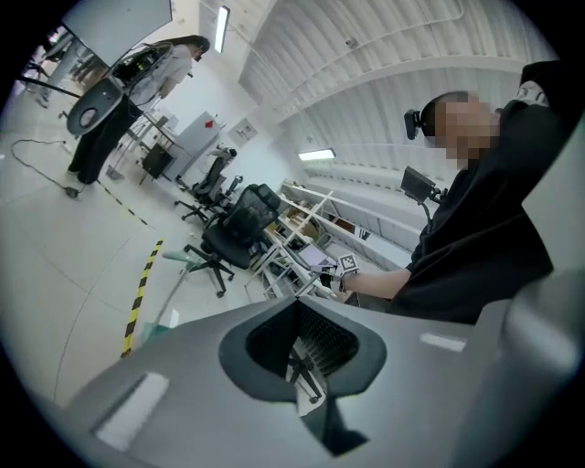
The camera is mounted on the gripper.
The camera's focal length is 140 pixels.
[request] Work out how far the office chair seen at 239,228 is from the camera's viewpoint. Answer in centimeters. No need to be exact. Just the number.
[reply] 154
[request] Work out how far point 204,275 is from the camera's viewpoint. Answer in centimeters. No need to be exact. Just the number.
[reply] 125
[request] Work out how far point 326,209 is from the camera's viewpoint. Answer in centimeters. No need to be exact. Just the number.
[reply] 311
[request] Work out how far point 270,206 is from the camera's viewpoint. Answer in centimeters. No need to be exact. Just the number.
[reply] 168
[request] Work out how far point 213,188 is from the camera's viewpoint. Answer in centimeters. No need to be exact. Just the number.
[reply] 186
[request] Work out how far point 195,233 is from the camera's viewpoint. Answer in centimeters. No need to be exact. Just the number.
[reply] 174
